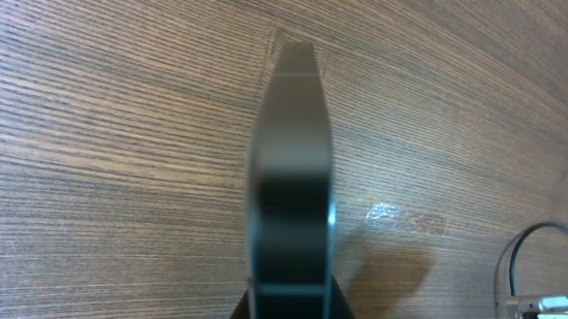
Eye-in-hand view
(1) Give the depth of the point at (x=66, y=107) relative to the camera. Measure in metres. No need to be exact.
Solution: 0.15
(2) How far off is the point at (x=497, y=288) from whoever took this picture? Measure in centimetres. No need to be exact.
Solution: 32
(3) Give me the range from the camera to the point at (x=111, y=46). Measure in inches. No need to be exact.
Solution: 6
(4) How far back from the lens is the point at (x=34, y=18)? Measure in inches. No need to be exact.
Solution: 6
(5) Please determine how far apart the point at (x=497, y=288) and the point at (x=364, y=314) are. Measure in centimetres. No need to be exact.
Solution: 17
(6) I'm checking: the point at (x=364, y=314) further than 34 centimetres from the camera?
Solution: no
